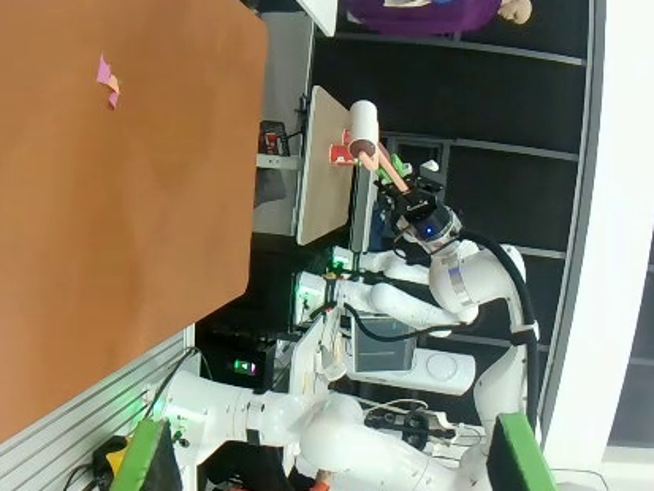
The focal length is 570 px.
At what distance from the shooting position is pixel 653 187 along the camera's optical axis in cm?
293.2

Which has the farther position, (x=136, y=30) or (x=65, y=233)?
(x=136, y=30)

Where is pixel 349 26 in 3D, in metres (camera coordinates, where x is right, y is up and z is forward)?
(0.128, 1.280, 3.188)

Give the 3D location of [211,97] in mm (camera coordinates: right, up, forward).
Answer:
(-200, 258, 963)

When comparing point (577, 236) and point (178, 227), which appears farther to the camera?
point (577, 236)

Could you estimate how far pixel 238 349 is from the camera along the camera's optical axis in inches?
94.35

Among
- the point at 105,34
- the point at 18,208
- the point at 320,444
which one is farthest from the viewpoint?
the point at 320,444

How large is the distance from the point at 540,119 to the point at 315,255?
1.778 m

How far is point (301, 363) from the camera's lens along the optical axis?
2.396 meters

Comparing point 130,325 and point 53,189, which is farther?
point 130,325

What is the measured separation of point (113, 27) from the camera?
61.3 centimetres

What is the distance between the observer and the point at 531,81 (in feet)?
10.226

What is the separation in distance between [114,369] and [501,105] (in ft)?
9.638

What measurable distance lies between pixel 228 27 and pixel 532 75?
259.9cm

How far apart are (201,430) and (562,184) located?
9.189ft

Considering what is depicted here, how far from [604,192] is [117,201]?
294.5 cm

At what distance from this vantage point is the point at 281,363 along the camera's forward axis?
2368 mm

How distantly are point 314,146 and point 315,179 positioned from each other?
0.142 m

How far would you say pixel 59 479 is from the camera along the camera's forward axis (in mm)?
692

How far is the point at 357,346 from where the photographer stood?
2.798 metres

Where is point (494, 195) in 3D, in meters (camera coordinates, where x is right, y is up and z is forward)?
(0.981, 0.297, 3.262)

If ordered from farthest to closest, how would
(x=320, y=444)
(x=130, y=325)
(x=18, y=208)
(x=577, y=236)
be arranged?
(x=577, y=236) → (x=320, y=444) → (x=130, y=325) → (x=18, y=208)

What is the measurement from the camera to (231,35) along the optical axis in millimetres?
1016
